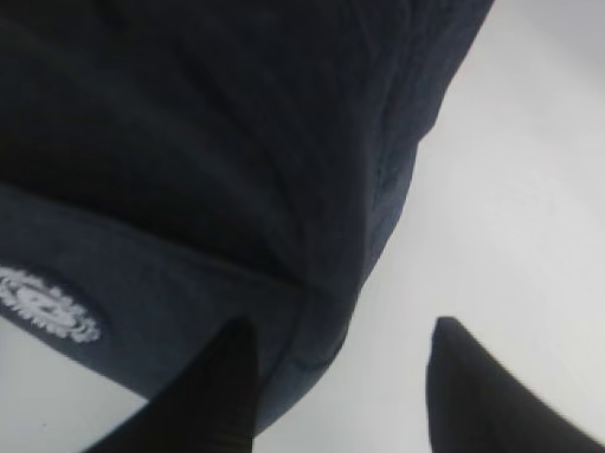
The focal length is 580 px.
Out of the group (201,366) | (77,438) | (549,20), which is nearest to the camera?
(201,366)

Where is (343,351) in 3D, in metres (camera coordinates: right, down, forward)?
(0.017, 0.052, 0.243)

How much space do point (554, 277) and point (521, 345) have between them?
0.04 meters

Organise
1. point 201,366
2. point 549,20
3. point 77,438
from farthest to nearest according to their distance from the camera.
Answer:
1. point 549,20
2. point 77,438
3. point 201,366

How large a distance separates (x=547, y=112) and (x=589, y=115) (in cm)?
2.4

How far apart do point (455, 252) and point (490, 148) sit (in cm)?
5.7

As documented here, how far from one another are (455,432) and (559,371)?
0.18 meters

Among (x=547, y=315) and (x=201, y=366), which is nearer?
(x=201, y=366)

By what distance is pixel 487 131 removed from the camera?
11.12 inches

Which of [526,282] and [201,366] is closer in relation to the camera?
[201,366]

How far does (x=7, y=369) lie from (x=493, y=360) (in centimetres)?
18.8

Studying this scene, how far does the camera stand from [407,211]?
0.866 ft

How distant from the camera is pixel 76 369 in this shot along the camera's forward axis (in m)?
0.22

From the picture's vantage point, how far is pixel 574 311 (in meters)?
0.27

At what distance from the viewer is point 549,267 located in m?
0.27

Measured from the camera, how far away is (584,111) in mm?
296

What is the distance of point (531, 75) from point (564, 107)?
2.4 centimetres

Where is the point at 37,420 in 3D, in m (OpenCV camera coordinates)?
(-0.094, 0.069, 0.218)

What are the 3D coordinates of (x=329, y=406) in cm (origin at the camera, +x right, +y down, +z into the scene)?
(1.1, 7.2, 23.6)

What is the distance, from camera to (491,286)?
26.2cm

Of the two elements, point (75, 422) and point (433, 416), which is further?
point (75, 422)

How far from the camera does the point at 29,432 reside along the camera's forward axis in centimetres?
21.7

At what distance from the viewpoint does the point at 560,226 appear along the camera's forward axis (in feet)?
0.91
